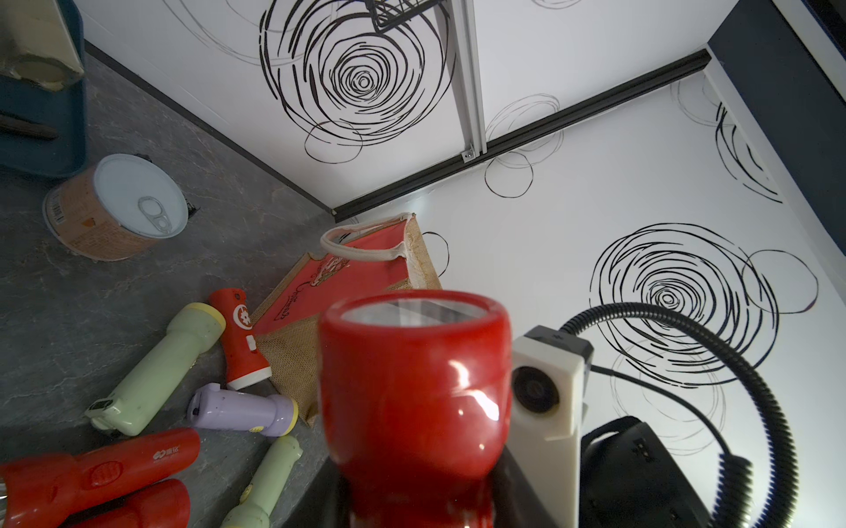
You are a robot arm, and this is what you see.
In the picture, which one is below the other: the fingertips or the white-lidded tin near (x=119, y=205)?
The fingertips.
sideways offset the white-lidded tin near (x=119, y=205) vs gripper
253 millimetres to the left.
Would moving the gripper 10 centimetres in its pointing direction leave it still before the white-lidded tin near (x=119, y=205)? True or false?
True
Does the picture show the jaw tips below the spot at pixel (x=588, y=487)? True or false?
False.
